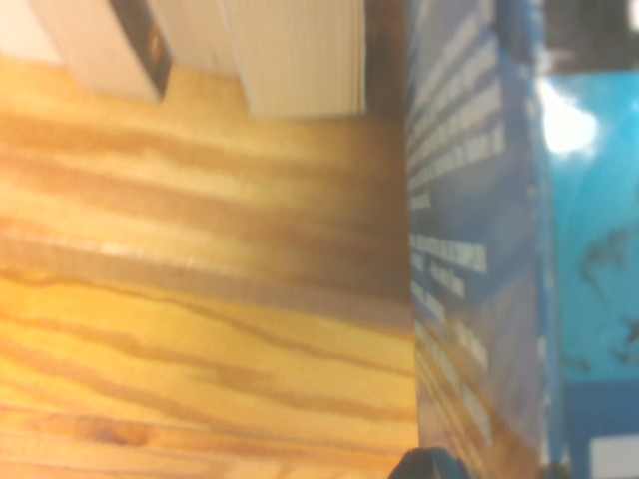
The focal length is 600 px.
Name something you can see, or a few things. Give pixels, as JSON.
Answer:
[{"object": "tier board", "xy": [200, 299]}]

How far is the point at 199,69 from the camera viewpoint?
6.53 inches

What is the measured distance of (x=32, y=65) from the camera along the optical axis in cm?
15.4

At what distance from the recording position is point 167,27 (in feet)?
0.504
